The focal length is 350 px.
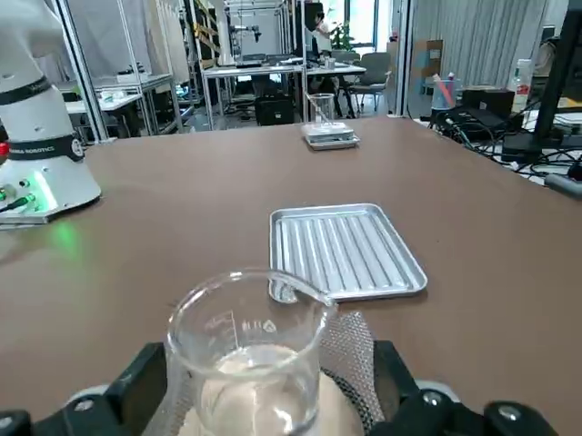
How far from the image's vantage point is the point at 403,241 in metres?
0.550

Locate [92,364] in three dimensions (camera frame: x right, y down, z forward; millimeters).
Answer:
(-209, 152, 365)

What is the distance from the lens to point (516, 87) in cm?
120.4

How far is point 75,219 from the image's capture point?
69.2 cm

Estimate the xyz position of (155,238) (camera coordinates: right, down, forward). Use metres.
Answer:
(-0.235, 0.032, 0.602)

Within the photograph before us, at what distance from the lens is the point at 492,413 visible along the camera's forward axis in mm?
90

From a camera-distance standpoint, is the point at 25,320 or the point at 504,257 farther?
the point at 504,257

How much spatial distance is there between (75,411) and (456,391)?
1.050 ft

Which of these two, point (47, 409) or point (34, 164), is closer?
point (47, 409)

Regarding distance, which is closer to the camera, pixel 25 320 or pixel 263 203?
pixel 25 320

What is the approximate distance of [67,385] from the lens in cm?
34.4

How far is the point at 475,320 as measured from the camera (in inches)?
15.41

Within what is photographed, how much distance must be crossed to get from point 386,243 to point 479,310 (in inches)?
6.30

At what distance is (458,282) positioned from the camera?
45.3cm

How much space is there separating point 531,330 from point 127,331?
1.468 ft

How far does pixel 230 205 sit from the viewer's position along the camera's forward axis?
0.708 meters

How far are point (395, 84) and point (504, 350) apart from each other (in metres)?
1.208
